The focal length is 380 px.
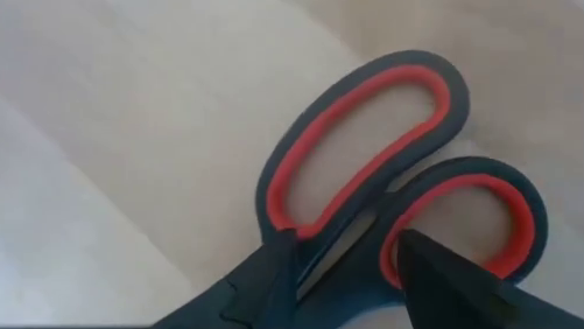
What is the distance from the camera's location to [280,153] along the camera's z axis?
11.0cm

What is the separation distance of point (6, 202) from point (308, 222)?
0.390 feet

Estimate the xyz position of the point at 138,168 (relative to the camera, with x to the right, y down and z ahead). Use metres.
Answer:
(-0.052, 0.002, 0.133)

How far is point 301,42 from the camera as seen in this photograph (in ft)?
0.380

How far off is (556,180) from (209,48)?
0.358 feet

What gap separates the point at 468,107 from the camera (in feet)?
0.313

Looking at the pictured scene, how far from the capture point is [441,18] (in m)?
0.104

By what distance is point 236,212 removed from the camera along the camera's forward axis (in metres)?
0.121

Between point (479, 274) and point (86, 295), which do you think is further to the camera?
point (86, 295)

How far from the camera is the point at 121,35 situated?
0.135m

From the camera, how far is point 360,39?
0.110m

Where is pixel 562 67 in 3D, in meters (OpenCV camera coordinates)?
(0.071, -0.026, 0.094)

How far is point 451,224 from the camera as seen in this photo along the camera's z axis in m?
0.098

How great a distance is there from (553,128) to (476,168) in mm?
24

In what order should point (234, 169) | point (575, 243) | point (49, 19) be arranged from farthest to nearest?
point (49, 19), point (234, 169), point (575, 243)

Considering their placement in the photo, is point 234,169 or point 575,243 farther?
point 234,169

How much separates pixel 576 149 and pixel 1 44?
0.195 m

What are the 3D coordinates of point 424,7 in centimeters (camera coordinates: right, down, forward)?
(3.7, -4.4, 10.5)

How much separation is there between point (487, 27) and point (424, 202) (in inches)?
2.00

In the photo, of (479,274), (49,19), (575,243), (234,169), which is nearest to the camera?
(479,274)

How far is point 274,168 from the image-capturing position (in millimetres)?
110

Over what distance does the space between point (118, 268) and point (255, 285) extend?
0.284 feet
